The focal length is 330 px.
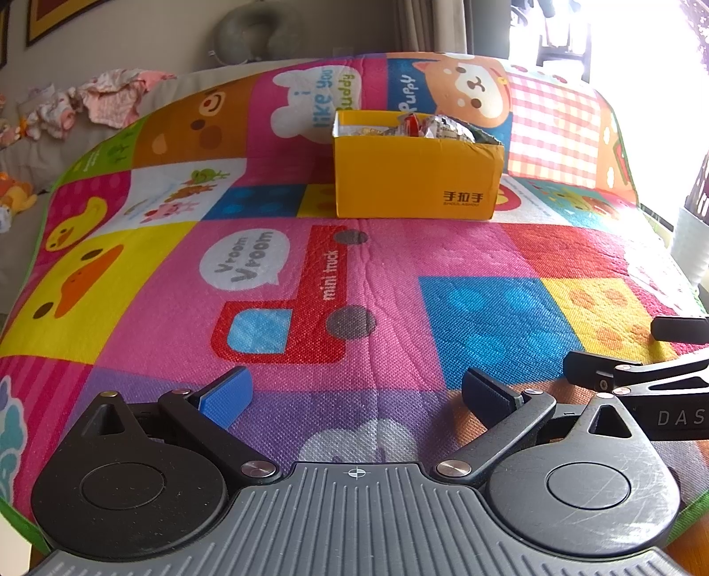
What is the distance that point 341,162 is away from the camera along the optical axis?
0.274 meters

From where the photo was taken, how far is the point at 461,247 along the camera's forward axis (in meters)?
0.272

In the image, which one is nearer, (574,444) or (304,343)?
(574,444)

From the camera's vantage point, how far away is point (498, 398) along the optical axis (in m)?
0.101

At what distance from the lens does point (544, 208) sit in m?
0.356

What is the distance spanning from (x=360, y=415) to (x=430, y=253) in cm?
15.6

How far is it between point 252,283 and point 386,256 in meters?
0.103

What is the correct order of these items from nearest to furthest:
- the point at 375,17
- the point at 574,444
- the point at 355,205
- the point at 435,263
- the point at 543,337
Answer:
the point at 574,444 < the point at 543,337 < the point at 435,263 < the point at 355,205 < the point at 375,17

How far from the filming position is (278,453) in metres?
0.126

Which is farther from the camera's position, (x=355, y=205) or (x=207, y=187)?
(x=207, y=187)

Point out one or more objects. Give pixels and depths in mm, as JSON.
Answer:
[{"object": "colourful play mat", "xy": [283, 311], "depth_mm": 202}, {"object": "grey neck pillow", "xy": [261, 31], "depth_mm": 893}, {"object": "yellow cardboard box", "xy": [417, 182], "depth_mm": 289}]

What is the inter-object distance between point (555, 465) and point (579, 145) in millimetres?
612

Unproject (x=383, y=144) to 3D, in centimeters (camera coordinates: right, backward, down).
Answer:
(2.1, -26.6, -12.7)

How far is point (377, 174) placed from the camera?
28.3 cm

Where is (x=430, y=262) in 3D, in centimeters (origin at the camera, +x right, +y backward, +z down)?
(5.5, -25.1, -2.3)

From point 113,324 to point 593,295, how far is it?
1.166 feet

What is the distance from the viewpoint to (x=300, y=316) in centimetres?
20.0

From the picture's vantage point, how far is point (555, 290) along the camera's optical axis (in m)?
0.223
